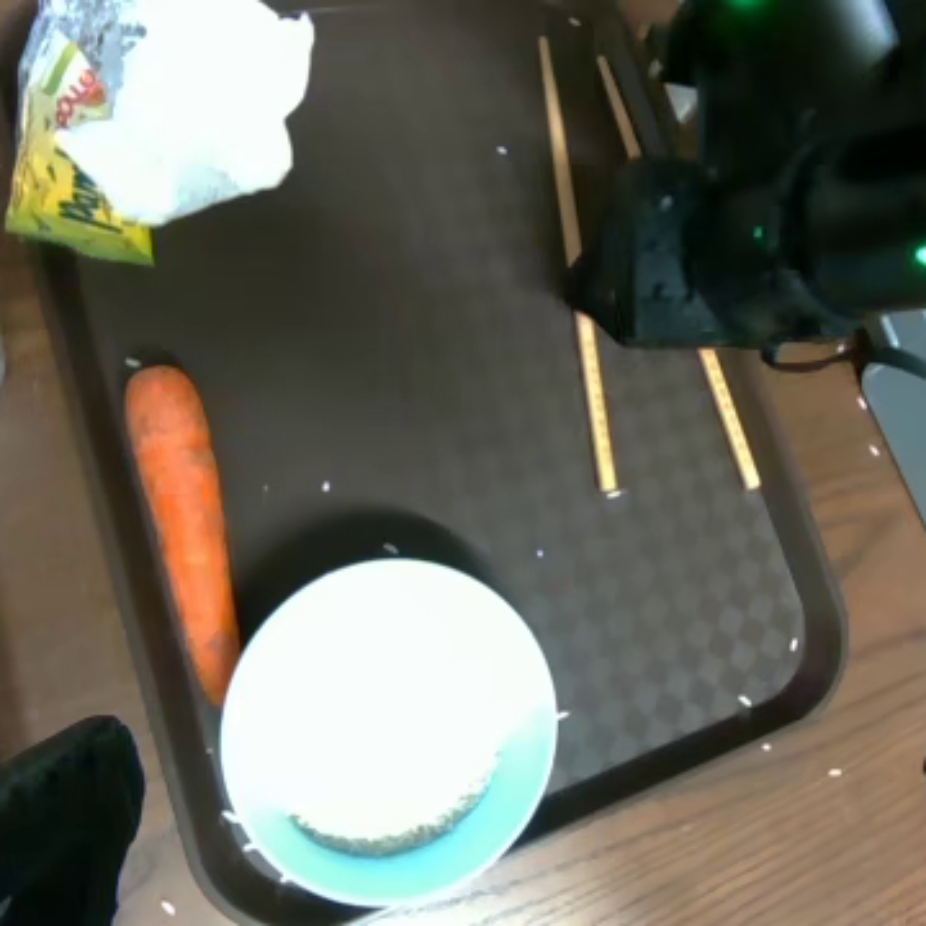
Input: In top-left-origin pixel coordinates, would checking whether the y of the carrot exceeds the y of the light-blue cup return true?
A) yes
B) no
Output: B)
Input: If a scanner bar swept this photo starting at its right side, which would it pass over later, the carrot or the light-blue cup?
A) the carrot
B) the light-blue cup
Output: A)
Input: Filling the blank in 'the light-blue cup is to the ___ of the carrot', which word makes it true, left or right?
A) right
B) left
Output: A)
